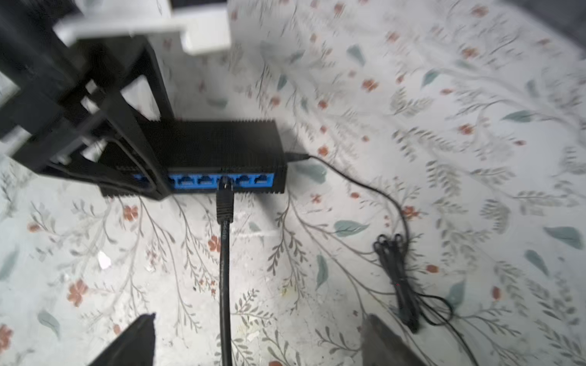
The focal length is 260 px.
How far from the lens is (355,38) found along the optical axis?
0.34 metres

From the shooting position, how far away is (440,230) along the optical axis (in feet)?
0.84

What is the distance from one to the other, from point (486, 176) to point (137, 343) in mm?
317

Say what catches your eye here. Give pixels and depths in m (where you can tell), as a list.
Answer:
- bundled black cord [398, 275]
- black plug [224, 188]: 0.185 m
- black switch [219, 144]: 0.203 m

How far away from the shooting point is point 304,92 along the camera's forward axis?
0.988 feet

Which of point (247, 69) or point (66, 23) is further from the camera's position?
point (247, 69)

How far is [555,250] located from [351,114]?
0.688 ft

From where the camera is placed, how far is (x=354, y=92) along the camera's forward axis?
30.8cm

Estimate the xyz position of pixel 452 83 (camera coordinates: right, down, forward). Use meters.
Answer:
(0.180, -0.108, 0.324)

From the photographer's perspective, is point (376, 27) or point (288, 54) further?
point (376, 27)

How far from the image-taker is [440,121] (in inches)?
11.88

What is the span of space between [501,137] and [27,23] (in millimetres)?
395

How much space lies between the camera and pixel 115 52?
146mm

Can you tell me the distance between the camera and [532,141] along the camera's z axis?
0.30 m

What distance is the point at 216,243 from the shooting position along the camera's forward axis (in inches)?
8.99

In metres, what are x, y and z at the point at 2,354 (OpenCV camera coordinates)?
(-0.231, 0.129, 0.177)

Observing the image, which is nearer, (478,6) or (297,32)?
(297,32)

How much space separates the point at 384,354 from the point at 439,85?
1.029 feet
